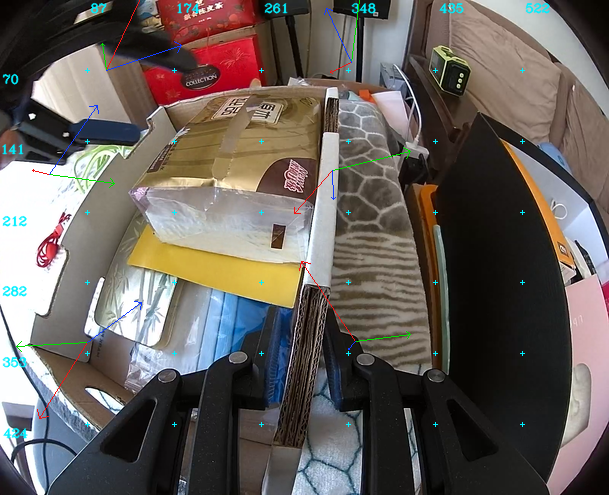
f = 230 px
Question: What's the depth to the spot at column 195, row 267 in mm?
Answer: approx. 131 mm

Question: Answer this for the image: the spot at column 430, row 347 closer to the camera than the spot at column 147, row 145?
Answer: yes

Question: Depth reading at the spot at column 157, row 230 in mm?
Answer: approx. 124 mm

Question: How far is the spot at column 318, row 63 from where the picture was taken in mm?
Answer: approx. 706 mm

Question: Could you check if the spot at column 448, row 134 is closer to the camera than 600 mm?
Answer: yes

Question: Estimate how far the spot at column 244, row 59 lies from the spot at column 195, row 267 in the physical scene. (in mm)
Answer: approx. 571 mm

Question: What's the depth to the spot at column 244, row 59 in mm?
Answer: approx. 420 mm

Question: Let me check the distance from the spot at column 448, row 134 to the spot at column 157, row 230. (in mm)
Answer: approx. 434 mm

